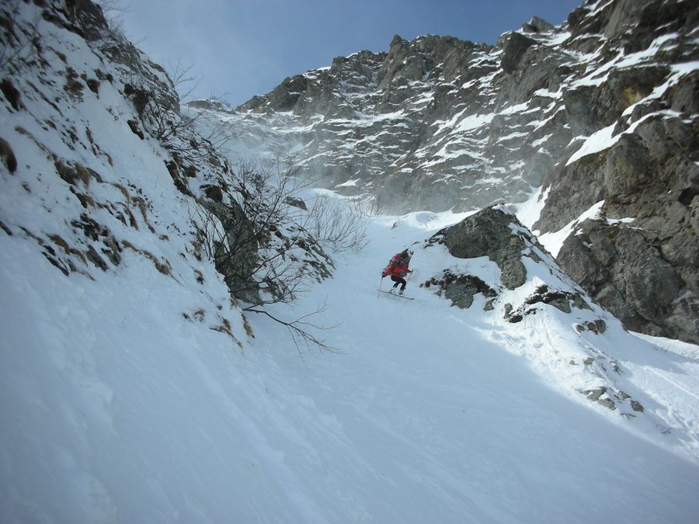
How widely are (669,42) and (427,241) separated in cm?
2784

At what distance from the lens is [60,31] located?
5.01 meters

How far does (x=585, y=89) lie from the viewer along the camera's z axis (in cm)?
3047

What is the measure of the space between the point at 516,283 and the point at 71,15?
12.5 meters

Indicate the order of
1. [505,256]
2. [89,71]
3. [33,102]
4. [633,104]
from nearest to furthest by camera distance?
[33,102]
[89,71]
[505,256]
[633,104]

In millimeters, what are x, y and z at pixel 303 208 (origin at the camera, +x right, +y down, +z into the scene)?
(-2930, -3397, 19500)

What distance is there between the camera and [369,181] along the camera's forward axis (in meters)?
60.8

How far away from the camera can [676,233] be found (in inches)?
635

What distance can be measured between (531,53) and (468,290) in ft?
178

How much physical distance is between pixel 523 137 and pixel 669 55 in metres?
19.2

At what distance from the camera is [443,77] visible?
244 feet

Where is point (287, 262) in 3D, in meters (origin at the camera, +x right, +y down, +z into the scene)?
(-1.94, 0.00, 9.67)

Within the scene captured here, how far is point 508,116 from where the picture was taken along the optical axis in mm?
45500

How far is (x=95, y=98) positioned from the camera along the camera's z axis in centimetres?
502

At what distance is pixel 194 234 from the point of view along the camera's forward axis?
16.9 feet

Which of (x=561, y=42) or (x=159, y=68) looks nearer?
(x=159, y=68)

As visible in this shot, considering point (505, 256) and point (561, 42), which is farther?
point (561, 42)

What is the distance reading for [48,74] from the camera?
4.36 metres

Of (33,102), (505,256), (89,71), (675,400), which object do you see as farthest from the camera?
(505,256)

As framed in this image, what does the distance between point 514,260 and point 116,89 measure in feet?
37.5

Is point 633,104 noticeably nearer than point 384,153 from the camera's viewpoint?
Yes

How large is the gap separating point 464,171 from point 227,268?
46145 millimetres

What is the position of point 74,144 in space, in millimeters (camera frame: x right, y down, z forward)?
(-3541, -1523, 3967)
